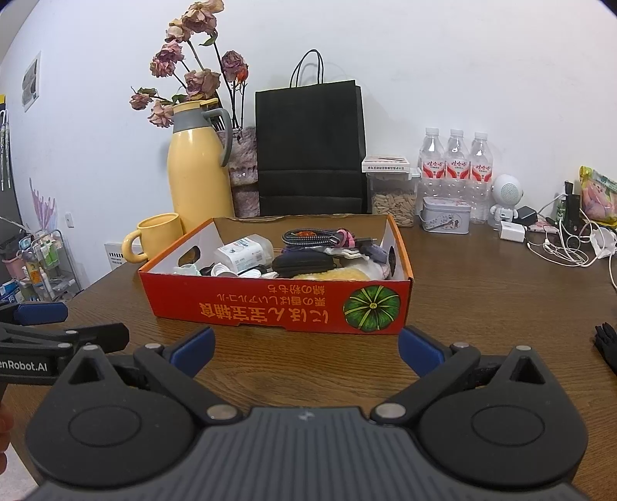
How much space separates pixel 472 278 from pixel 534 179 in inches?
17.48

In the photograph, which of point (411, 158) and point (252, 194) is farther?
point (252, 194)

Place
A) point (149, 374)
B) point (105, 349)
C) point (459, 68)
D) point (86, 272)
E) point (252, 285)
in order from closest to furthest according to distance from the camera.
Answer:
point (149, 374)
point (105, 349)
point (252, 285)
point (459, 68)
point (86, 272)

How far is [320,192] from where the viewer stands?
64.5cm

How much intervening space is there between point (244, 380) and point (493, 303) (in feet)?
1.07

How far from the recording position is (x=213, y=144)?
55.4cm

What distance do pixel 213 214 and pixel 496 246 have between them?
23.43 inches

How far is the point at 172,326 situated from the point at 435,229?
1.730ft

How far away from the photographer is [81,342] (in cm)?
12.0

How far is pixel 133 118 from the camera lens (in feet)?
2.77

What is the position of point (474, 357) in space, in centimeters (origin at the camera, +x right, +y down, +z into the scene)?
(5.2, 3.1, 7.6)

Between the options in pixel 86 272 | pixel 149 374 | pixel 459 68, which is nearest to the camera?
pixel 149 374

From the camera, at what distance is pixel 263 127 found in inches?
24.74

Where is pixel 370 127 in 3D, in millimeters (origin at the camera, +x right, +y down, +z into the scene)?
(155, -324, 654)

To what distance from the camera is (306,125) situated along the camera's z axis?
23.48 inches

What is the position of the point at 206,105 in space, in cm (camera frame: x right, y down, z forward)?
(-21.9, -33.1, 53.3)

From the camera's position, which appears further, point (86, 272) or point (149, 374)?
point (86, 272)

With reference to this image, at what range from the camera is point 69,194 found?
1145 millimetres

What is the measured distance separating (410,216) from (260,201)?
0.36 meters

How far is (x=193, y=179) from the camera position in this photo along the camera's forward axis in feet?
1.79

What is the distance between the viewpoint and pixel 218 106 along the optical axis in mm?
602

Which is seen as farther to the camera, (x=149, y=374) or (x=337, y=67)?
(x=337, y=67)

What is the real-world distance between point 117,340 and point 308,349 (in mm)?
191
